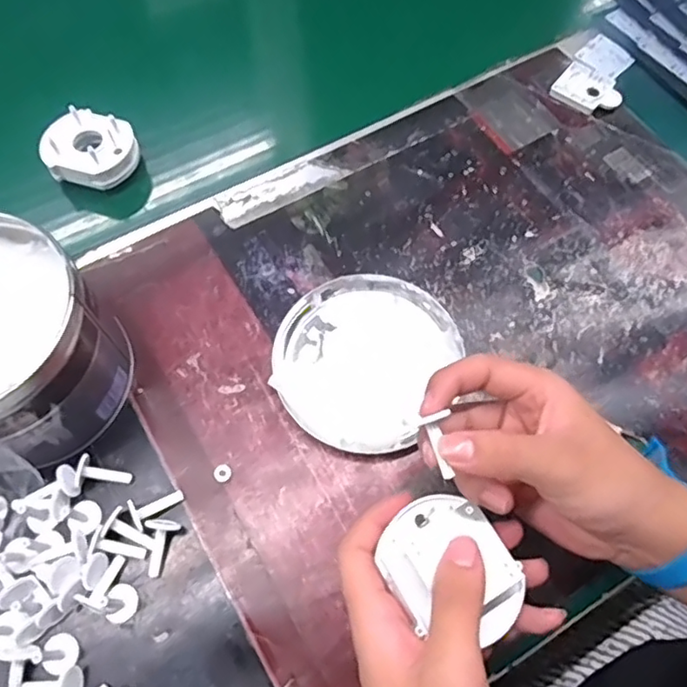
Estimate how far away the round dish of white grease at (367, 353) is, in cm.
41.1
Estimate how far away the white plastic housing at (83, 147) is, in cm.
46.8
